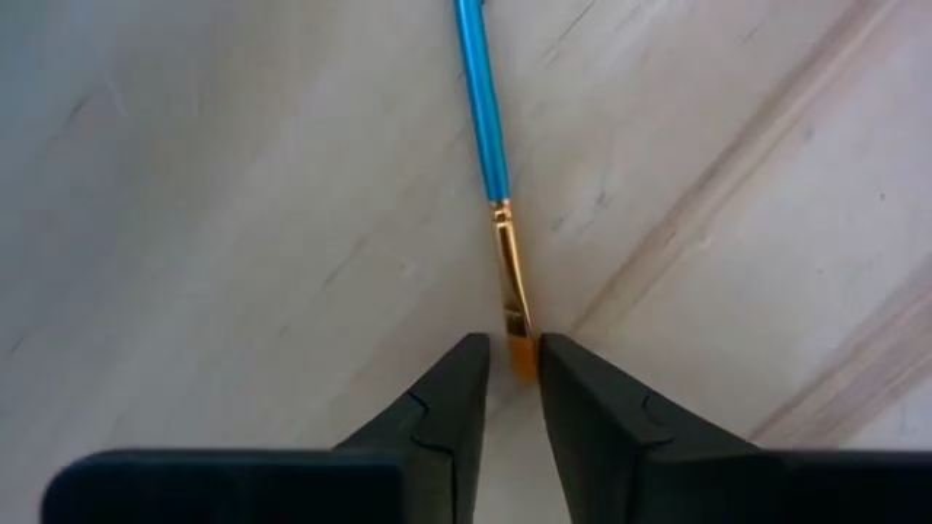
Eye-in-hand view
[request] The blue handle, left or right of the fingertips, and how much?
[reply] left: 0.9 cm
